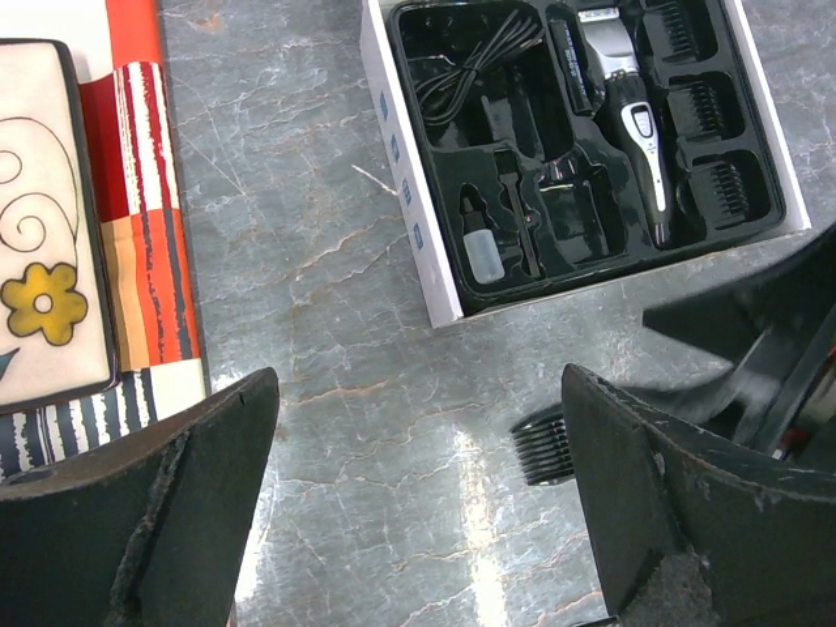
| axial distance tip to the white box at [384, 84] | 22.6 centimetres |
| the white box at [384, 84] horizontal side vs hand | left |
